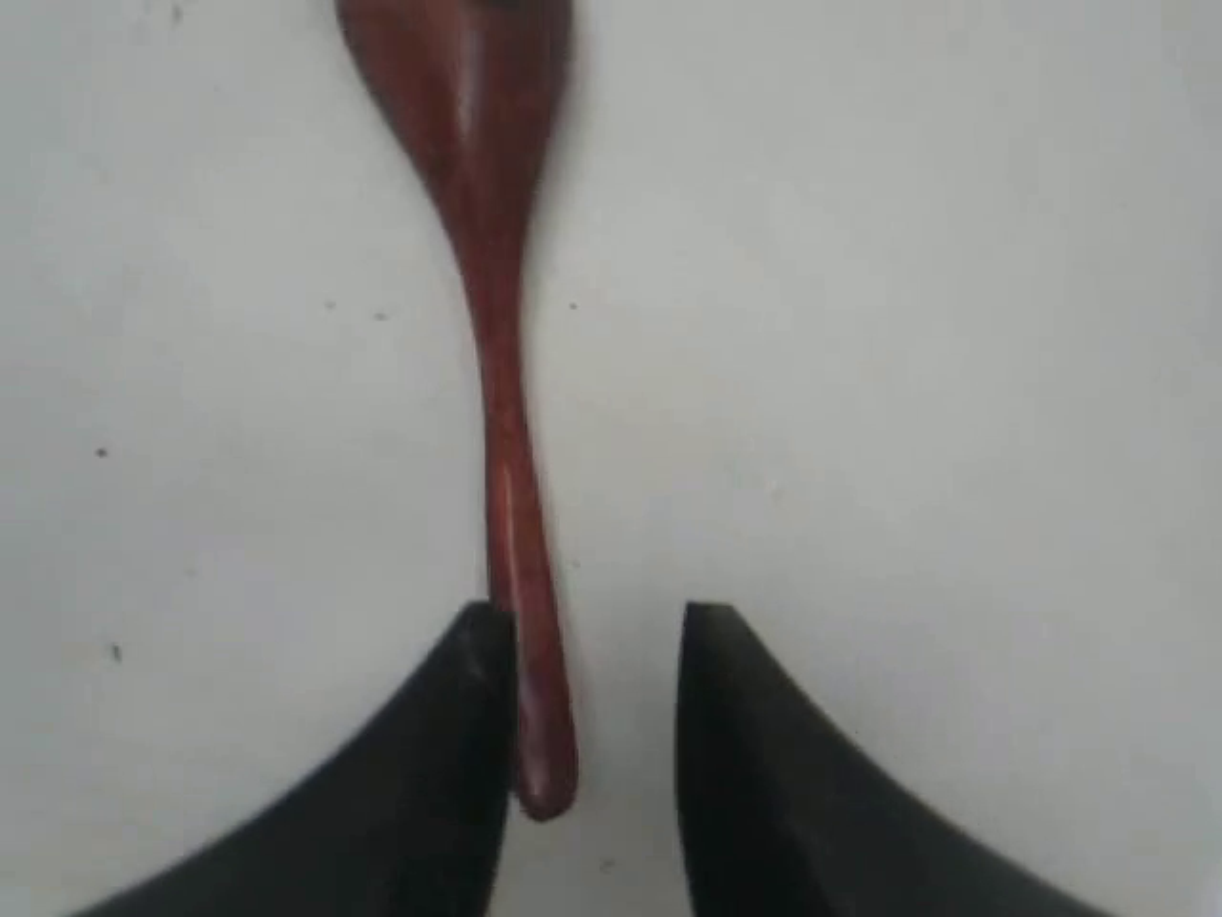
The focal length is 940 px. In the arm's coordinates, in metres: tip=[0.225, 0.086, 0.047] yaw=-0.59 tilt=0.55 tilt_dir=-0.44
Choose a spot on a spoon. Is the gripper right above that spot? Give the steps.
Spoon: pixel (464, 75)
Spot straight below the gripper: (419, 508)
Error right in the picture ≈ 0.002 m
Error up in the picture ≈ 0.073 m
Picture right, in the arm's axes = (cos(yaw), sin(yaw)) = (cos(-0.59), sin(-0.59)) = (0.831, -0.556)
Picture up, in the arm's axes = (-sin(yaw), cos(yaw)) = (0.556, 0.831)
Move = error right · picture right + error up · picture up = 0.002 · (0.831, -0.556) + 0.073 · (0.556, 0.831) = (0.042, 0.060) m
Target = tip + move = (0.225, 0.086) + (0.042, 0.060) = (0.267, 0.146) m
Distance to move = √(0.042² + 0.060²) = 0.073 m
Lined up (within 0.02 m)? 0.073 ≥ 0.02, so no
